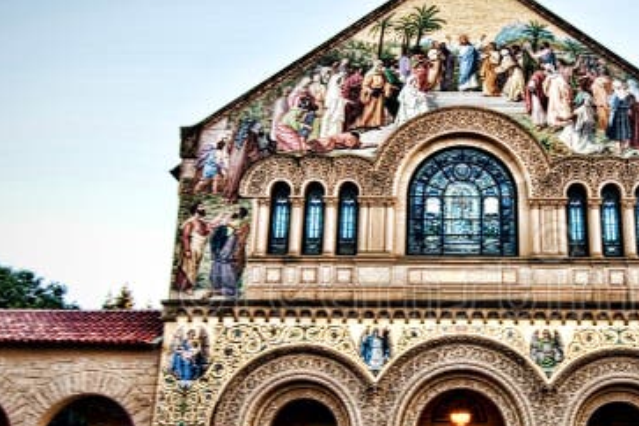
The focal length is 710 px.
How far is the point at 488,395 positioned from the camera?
1815 centimetres

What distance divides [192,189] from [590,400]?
12.7 m

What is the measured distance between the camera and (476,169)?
67.8 ft

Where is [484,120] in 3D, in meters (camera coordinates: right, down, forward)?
(4.87, -2.72, 20.71)

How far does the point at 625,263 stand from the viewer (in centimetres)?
1844

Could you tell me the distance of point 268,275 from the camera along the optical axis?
66.6 feet

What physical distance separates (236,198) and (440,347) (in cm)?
735

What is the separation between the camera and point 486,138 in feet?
67.6

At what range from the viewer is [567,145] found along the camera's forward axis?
2009 centimetres

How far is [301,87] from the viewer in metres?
22.2

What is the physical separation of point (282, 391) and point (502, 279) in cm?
668

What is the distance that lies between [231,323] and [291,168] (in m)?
4.83

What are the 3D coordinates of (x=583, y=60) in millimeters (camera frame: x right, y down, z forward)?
(7954, -4623, 20914)

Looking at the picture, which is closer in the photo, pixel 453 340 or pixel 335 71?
pixel 453 340

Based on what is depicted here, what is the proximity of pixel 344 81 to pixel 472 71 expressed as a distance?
3.88m

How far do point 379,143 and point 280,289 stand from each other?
5.14 m

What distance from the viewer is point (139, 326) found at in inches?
839

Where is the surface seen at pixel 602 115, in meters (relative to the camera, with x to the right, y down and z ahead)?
(8.32, -2.91, 20.20)

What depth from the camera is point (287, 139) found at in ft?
71.5
